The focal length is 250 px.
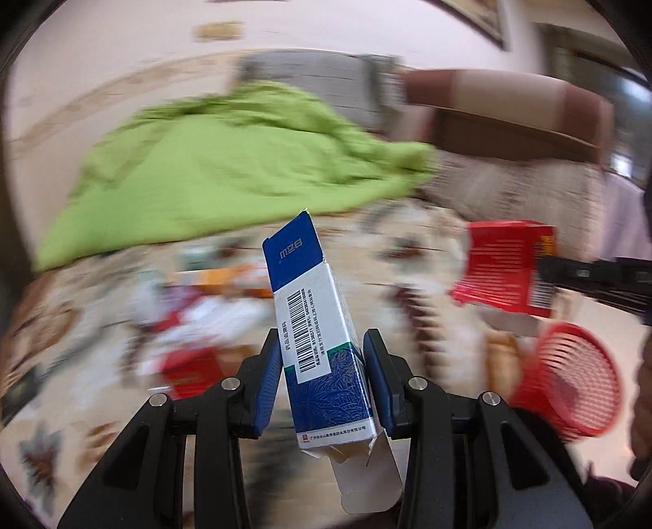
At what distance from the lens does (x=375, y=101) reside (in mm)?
853

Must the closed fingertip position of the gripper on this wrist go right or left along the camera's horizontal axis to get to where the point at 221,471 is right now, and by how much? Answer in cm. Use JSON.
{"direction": "left", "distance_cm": 2.3}

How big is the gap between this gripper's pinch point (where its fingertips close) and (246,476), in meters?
0.160

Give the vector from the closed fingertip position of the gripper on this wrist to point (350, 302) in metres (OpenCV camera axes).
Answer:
(0.036, 0.010, 0.216)

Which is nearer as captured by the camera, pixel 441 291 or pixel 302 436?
pixel 302 436

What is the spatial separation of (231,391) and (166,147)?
2.382ft

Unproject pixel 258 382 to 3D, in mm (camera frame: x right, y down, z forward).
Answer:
(-22, 38, 77)

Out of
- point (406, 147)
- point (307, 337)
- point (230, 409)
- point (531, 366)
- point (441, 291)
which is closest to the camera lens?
point (230, 409)

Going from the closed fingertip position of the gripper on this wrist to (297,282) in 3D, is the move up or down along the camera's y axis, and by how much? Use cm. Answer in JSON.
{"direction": "up", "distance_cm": 3.0}

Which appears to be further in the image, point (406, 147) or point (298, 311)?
point (406, 147)

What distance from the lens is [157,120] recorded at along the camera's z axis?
52.6 centimetres

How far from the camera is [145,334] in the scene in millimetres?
283

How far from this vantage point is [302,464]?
17.0cm

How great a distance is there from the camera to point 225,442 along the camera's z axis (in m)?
0.049

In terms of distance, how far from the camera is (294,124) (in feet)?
2.323

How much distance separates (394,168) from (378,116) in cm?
39.1

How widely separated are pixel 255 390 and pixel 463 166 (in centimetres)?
88.0

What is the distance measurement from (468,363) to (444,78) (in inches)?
40.91

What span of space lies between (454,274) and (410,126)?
2.555 ft

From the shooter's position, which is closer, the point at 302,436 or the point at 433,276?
the point at 302,436

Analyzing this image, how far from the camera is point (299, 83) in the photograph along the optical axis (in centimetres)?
71.0

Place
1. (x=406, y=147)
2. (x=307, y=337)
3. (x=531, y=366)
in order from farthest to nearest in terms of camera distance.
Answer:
(x=406, y=147)
(x=531, y=366)
(x=307, y=337)

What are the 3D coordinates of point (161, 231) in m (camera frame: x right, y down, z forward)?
(-0.388, -0.095, 0.499)

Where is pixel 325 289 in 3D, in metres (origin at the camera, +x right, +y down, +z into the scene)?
(0.000, 0.008, 0.103)

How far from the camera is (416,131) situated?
0.856 meters

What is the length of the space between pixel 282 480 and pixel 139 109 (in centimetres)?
111.6

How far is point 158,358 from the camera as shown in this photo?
253mm
